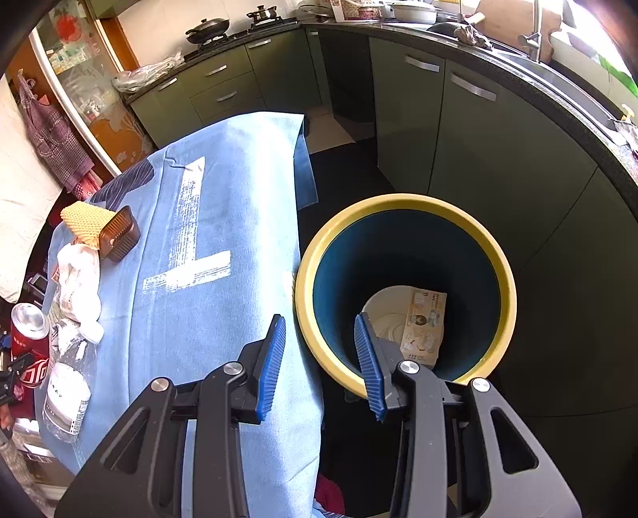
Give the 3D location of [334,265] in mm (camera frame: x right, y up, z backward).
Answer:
(21, -3, -289)

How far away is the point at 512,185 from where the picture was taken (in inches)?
14.45

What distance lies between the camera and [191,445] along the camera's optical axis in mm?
137

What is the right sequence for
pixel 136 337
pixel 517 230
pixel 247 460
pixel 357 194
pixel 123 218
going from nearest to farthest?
pixel 247 460 → pixel 136 337 → pixel 123 218 → pixel 517 230 → pixel 357 194

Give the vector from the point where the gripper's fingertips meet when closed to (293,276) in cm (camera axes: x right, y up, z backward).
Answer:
(-2.4, 2.3, -11.1)

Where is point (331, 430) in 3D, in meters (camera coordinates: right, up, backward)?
(0.047, -0.554, -0.674)

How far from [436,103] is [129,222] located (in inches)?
27.90

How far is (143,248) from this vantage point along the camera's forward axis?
0.837 ft

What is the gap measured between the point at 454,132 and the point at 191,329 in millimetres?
663

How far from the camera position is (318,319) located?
237 mm

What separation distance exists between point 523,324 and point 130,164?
76.64 inches

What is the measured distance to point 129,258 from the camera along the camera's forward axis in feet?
0.832

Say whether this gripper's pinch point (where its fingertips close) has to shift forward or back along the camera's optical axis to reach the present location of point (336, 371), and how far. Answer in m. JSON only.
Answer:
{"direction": "forward", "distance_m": 0.061}

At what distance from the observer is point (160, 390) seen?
6.1 centimetres

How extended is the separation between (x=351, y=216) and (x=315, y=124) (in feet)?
5.206

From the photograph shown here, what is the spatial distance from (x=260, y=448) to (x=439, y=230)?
0.295 m

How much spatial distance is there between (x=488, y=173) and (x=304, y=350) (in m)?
0.536

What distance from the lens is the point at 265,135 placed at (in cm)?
32.2

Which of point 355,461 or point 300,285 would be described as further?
point 355,461

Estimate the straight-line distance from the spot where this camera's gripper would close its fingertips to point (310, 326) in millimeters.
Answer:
86

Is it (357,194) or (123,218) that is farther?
(357,194)

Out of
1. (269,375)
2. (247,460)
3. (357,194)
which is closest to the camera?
(269,375)

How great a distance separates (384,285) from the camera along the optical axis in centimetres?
36.6

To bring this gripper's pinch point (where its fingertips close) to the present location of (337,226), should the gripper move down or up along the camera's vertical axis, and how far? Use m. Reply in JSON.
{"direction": "up", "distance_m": 0.077}

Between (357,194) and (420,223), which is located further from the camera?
(357,194)

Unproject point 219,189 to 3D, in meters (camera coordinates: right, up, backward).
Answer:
(-0.116, 0.087, -0.267)

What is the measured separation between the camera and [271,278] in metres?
0.208
